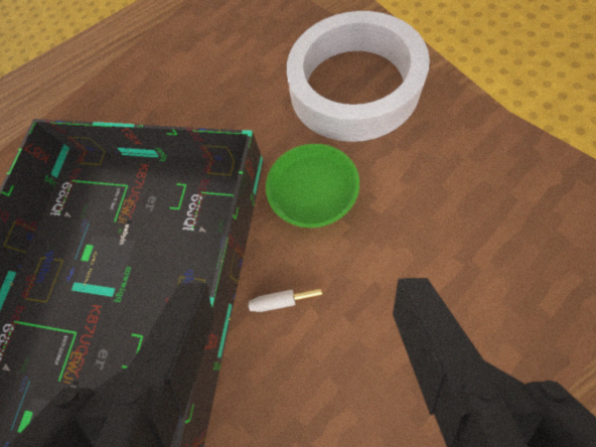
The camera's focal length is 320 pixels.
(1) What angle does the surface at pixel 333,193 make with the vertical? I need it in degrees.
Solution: approximately 90°
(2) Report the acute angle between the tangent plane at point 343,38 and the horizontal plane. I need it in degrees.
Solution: approximately 90°
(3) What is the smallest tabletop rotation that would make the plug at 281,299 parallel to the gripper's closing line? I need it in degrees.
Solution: approximately 9°
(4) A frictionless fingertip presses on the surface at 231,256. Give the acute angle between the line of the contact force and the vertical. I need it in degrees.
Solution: approximately 90°
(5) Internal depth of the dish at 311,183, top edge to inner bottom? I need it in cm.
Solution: approximately 0.8cm
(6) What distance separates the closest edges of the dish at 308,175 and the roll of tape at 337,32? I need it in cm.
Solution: approximately 1.3cm
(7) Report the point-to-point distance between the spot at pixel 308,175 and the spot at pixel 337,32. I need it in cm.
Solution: approximately 11.8cm
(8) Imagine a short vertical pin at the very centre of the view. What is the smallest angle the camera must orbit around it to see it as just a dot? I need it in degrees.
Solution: approximately 23°
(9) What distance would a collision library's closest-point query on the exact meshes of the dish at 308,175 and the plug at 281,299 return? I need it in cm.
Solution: approximately 3.9cm
